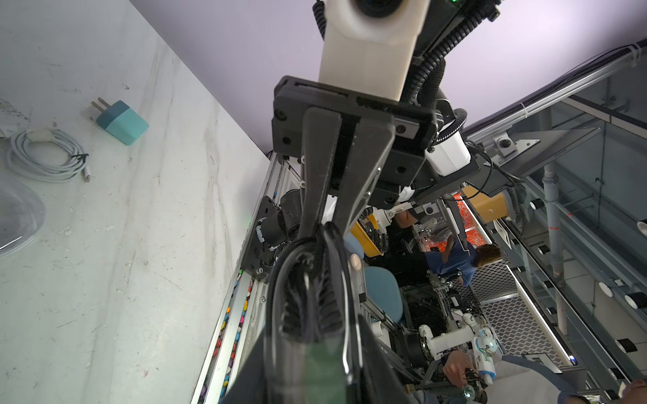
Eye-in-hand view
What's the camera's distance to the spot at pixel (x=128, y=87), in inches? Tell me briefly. 15.0 inches from the camera.
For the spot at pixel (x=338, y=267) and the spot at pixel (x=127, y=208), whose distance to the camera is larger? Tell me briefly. The spot at pixel (x=127, y=208) is further away.
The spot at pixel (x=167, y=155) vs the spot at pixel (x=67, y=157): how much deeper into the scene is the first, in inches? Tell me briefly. By about 4.7 inches.
